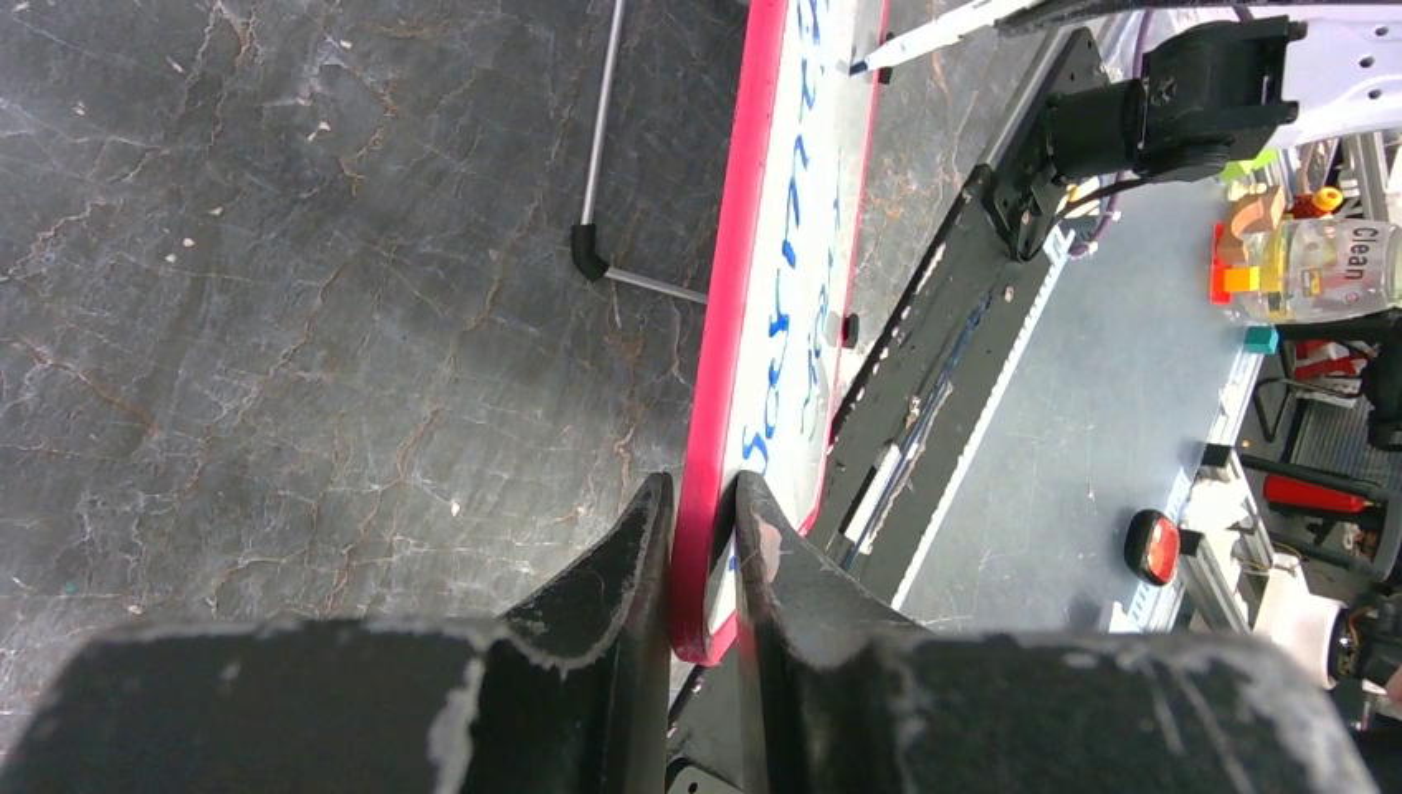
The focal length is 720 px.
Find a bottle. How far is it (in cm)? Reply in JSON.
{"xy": [1326, 260], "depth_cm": 75.9}
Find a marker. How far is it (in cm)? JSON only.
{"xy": [936, 33], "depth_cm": 24.0}
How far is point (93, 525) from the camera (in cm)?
22.4
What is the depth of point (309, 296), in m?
0.256
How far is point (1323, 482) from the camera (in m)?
3.872
